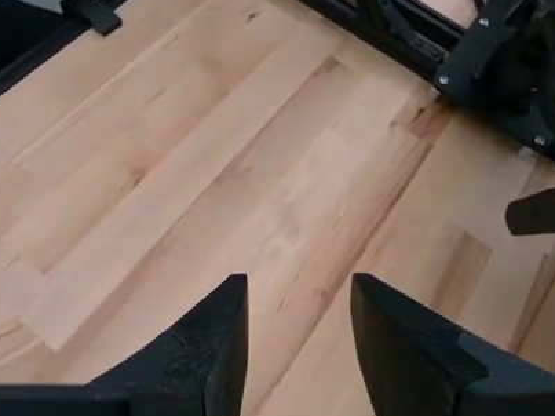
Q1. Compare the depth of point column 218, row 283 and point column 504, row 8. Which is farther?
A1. point column 504, row 8

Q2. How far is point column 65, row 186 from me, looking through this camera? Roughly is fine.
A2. roughly 36 centimetres

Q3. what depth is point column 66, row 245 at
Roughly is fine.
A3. roughly 34 centimetres

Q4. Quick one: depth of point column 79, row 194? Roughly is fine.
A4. roughly 36 centimetres

